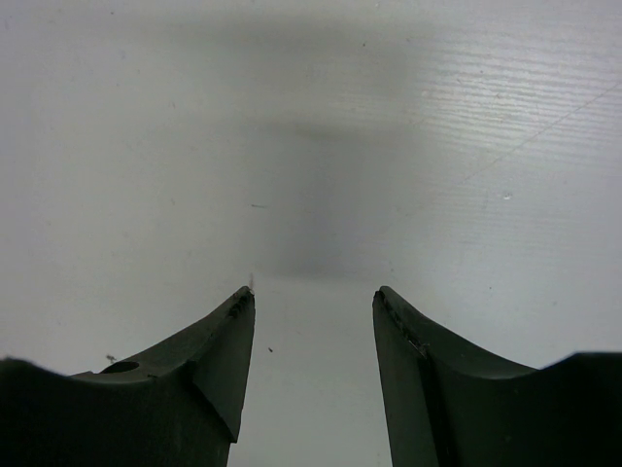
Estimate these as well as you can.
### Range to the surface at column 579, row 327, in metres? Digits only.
0.24

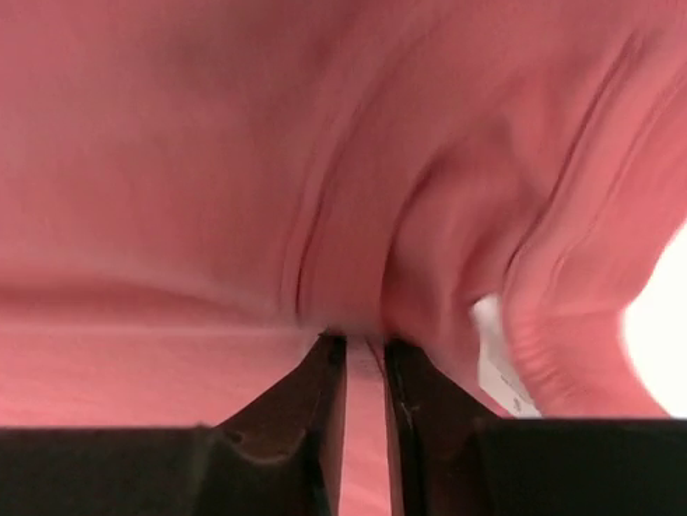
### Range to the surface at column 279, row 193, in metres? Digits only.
0.12

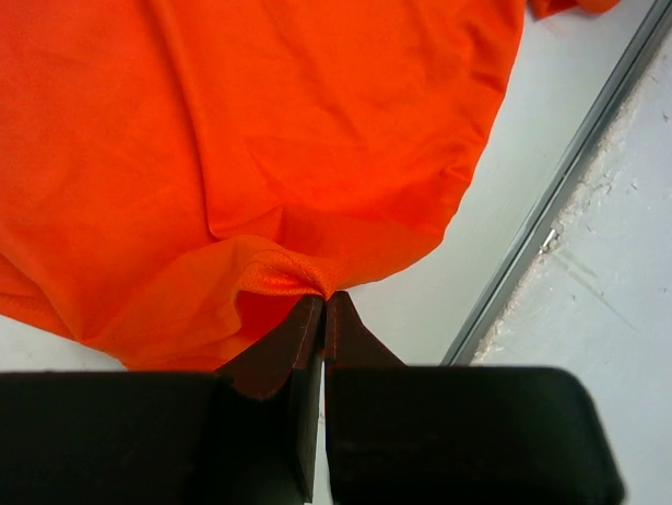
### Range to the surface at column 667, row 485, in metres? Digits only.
0.42

